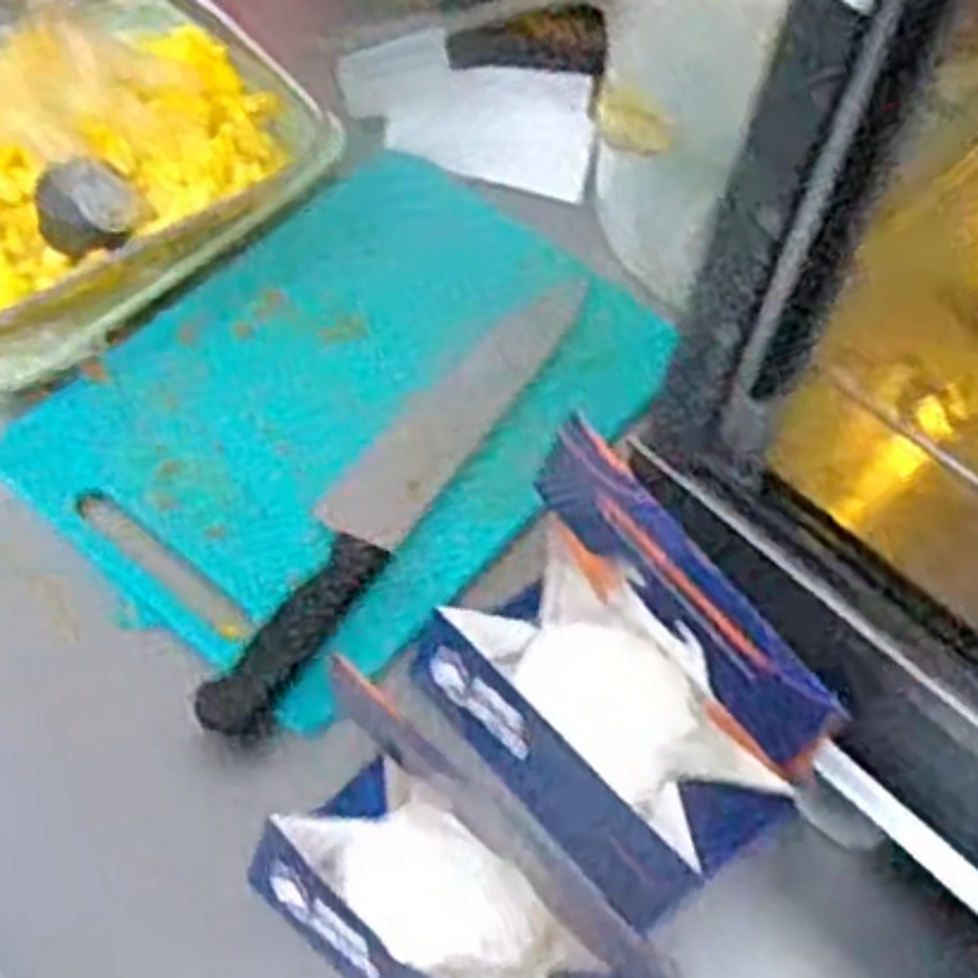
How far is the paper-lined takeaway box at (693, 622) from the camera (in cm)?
66.3
